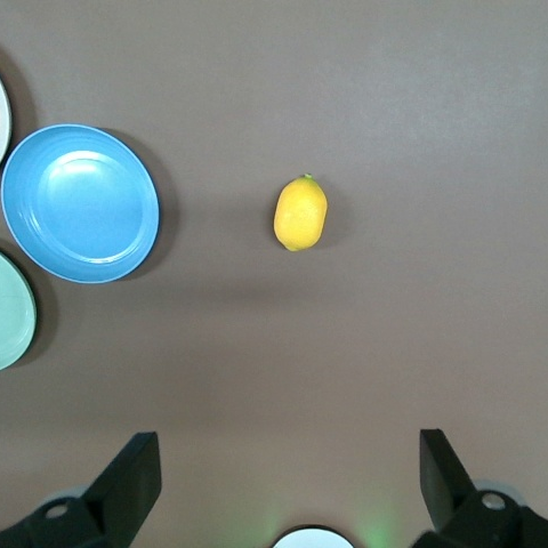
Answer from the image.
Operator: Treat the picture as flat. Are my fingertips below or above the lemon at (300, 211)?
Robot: Below
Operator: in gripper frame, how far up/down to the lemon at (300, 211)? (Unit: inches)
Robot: up 4
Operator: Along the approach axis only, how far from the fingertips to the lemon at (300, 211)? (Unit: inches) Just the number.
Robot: 14
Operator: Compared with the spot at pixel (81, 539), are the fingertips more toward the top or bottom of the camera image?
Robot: Top
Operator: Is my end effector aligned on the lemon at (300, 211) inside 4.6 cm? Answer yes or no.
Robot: No
